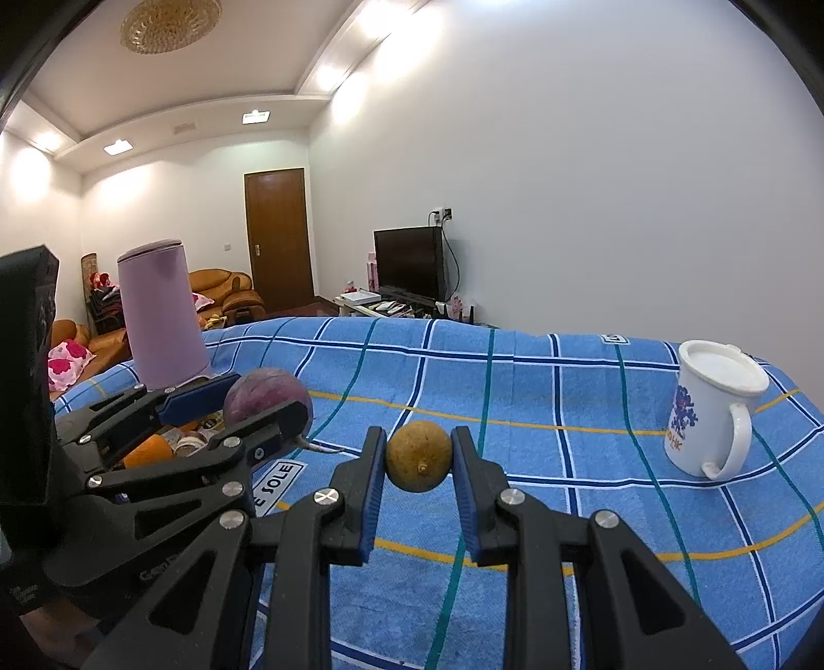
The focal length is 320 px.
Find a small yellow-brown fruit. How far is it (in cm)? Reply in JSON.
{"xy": [418, 452], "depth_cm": 10.6}
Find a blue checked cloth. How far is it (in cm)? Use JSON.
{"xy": [573, 413], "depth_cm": 29.4}
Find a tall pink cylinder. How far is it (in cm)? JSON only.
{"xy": [167, 345], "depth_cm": 36.4}
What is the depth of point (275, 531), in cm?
6.7
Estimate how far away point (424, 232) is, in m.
1.78
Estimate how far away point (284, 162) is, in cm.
366.3
